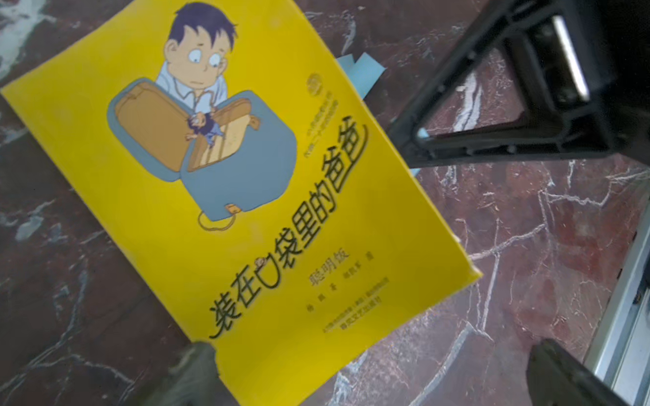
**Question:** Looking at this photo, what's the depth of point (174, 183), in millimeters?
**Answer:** about 187 mm

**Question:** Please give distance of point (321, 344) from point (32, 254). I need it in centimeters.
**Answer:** about 14.9 cm

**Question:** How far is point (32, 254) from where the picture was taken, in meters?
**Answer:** about 0.189 m

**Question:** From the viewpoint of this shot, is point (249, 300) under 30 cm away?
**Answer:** yes

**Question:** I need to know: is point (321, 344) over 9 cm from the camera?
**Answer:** yes

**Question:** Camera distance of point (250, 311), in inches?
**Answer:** about 7.1 in

